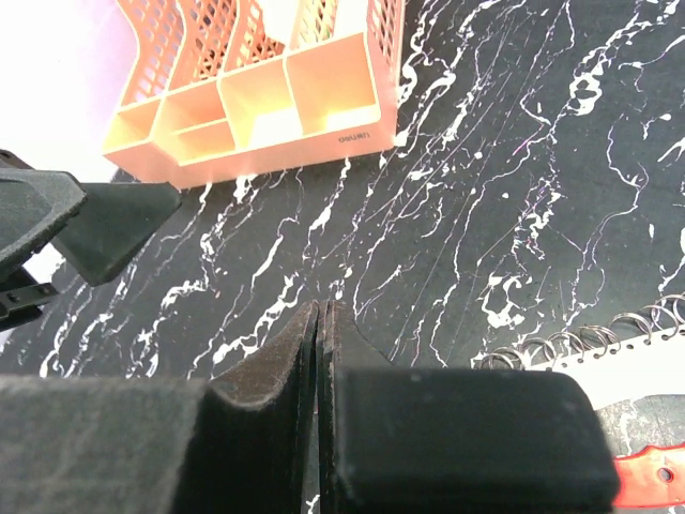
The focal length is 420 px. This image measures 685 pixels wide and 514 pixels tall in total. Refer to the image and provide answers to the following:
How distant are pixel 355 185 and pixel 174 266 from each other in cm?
23.0

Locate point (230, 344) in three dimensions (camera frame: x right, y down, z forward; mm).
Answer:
(-108, 80, 403)

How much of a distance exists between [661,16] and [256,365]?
44.3 cm

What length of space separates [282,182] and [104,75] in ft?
1.142

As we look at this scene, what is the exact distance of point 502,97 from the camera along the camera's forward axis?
38.1 cm

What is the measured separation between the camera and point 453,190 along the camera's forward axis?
0.366 metres

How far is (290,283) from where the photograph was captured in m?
0.401

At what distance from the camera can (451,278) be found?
0.334 metres

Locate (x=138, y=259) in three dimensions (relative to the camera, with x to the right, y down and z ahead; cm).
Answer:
(-25.2, -0.2, 51.6)

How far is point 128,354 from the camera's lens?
1.498ft

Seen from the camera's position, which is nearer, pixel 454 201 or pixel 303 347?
pixel 303 347

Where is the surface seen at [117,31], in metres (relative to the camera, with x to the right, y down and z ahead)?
(-0.318, -0.322, 0.585)

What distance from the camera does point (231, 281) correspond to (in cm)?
43.4

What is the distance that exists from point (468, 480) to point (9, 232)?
169mm

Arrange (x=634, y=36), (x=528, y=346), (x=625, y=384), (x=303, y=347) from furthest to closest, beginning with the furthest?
1. (x=634, y=36)
2. (x=528, y=346)
3. (x=625, y=384)
4. (x=303, y=347)

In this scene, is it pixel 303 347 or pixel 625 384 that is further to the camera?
pixel 625 384

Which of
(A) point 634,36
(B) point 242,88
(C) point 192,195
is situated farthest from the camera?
(C) point 192,195

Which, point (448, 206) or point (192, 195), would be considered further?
point (192, 195)

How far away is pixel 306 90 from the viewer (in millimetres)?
417

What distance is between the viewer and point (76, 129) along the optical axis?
58.3 centimetres

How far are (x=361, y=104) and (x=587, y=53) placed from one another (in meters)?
0.210

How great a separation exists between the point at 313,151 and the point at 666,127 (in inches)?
11.67

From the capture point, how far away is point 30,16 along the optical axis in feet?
1.673
